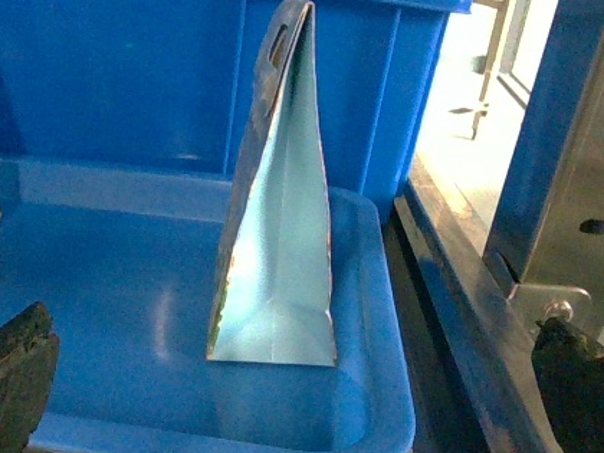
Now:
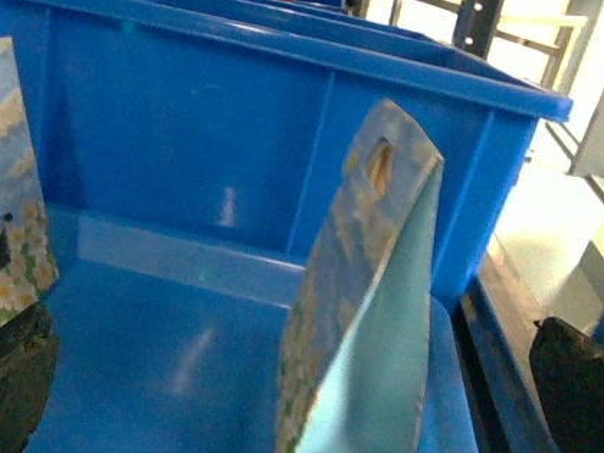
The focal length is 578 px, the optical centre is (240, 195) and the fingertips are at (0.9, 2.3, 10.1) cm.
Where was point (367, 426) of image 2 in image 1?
[288, 288]
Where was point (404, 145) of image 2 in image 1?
[295, 19]
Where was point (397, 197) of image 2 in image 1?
[284, 57]
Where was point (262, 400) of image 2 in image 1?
[204, 295]
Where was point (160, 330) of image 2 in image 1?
[106, 252]
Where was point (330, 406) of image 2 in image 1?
[249, 270]
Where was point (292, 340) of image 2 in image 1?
[224, 235]
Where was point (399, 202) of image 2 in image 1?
[285, 58]
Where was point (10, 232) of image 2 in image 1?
out of view
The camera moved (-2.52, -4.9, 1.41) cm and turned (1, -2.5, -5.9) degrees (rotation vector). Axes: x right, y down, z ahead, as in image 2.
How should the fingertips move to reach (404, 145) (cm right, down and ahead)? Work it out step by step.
Match in image 1: (295, 19)
Lens distortion: small
Without the rotation = (295, 19) rotated by (-1, 2.5, 5.9) degrees = (338, 37)
Disparity in y = 37 − 145 = -108 px
Pixels from centre = 37 − 195 = -158 px
Depth = (focal length × move down − pixels from centre × move ahead) ÷ disparity = (578 × (-4.9) − (-158) × 1.41) ÷ (-108) = (-2832.2 − (-222.78)) ÷ (-108) = -2609.42 ÷ (-108) = 24.2 cm
Right of the camera = (x − centre x) × depth ÷ focal length = (404 − 240) × 24.2 ÷ 578 = 6.9 cm
Down from the camera = (y − centre y) × depth ÷ focal length = (145 − 195) × 24.2 ÷ 578 = -2.1 cm
From the fingertips = (right, down, depth) − fingertips = (6.9, -2.1, 24.2) − (0.9, 2.3, 10.1) = (6.0, -4.4, 14.1) cm
Between the fingers? no
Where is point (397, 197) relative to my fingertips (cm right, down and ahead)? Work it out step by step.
Match in image 1: (284, 57)
Lens distortion: small
Without the rotation = (284, 57) rotated by (-1, 2.5, 5.9) degrees = (323, 74)
Disparity in y = 74 − 197 = -123 px
Pixels from centre = 74 − 195 = -121 px
Depth = (focal length × move down − pixels from centre × move ahead) ÷ disparity = (578 × (-4.9) − (-121) × 1.41) ÷ (-123) = (-2832.2 − (-170.61)) ÷ (-123) = -2661.59 ÷ (-123) = 21.6 cm
Right of the camera = (x − centre x) × depth ÷ focal length = (397 − 240) × 21.6 ÷ 578 = 5.9 cm
Down from the camera = (y − centre y) × depth ÷ focal length = (197 − 195) × 21.6 ÷ 578 = 0.1 cm
From the fingertips = (right, down, depth) − fingertips = (5.9, 0.1, 21.6) − (0.9, 2.3, 10.1) = (5.0, -2.2, 11.5) cm
Between the fingers? no
